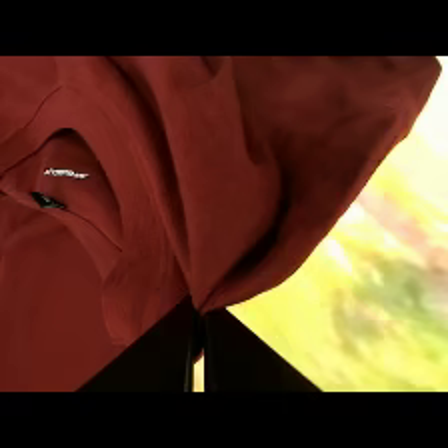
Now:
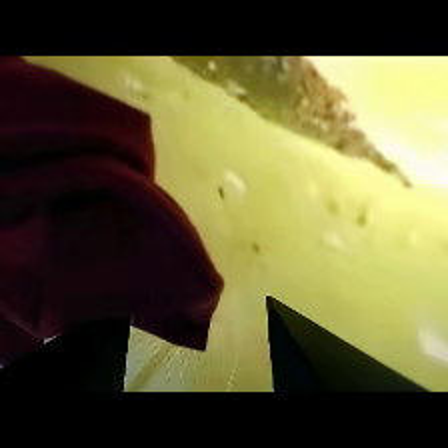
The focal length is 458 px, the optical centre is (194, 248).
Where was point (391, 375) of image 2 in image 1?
on the gripper
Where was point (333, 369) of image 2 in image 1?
on the gripper
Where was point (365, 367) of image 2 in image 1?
on the gripper
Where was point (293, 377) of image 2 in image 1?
on the gripper
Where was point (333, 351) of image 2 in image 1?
on the gripper
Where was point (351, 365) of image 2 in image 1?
on the gripper
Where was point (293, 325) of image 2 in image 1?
on the gripper
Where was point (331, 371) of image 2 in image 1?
on the gripper
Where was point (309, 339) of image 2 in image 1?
on the gripper
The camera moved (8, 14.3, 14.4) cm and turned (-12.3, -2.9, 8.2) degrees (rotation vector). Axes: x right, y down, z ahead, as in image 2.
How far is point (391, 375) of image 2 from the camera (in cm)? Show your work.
Match in image 1: it moves with the camera, so can't triangulate
Estimated depth ≈ 13.0 cm
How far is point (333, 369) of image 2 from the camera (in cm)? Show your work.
Match in image 1: it moves with the camera, so can't triangulate
Estimated depth ≈ 13.4 cm
